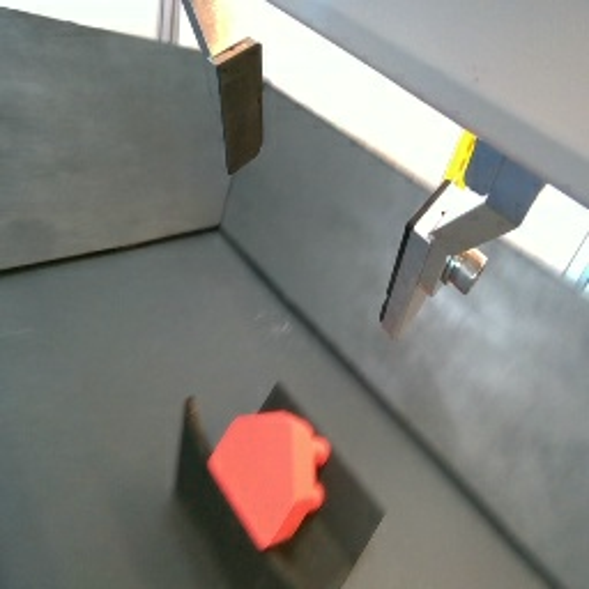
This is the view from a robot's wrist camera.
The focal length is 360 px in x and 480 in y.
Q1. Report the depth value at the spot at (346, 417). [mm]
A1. 378 millimeters

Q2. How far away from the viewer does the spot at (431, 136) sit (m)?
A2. 0.531 meters

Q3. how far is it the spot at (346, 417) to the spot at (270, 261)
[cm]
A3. 19.8 centimeters

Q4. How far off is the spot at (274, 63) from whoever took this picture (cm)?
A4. 68.7 centimeters

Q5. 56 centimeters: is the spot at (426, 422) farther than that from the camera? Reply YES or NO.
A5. NO

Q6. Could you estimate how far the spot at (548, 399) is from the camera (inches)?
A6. 13.9 inches

